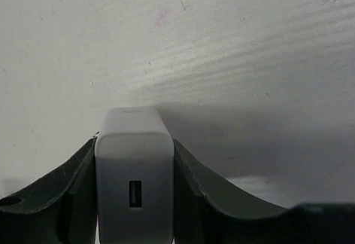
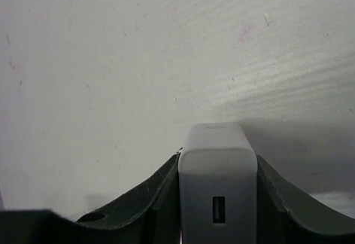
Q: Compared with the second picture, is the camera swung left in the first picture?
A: no
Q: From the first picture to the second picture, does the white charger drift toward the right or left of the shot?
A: right
